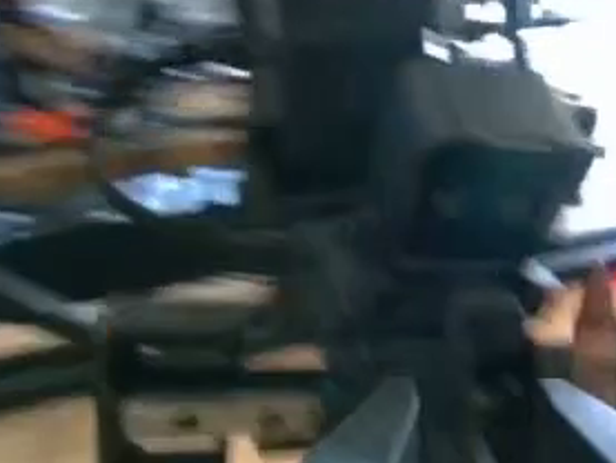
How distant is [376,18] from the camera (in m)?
0.217

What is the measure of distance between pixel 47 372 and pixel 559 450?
569mm

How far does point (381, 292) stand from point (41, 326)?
453 millimetres

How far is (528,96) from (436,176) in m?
0.037

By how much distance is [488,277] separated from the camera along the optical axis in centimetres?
20.0

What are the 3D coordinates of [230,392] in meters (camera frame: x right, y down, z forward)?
(-0.019, 0.041, 0.187)

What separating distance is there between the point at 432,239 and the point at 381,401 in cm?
10.2

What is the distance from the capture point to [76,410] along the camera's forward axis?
574 mm

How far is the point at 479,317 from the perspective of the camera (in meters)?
0.189

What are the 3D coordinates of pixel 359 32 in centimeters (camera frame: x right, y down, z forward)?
(1.6, -5.8, 21.8)

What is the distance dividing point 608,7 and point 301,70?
11.078 feet

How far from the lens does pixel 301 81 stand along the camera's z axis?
0.223 metres

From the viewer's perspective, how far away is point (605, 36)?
10.521 feet

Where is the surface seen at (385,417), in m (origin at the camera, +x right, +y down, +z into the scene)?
(0.010, 0.023, 0.088)

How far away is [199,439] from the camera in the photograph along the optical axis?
0.617 feet

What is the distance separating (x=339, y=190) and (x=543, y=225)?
73mm

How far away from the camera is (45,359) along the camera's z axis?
0.621 meters

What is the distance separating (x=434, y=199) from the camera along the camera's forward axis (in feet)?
0.599
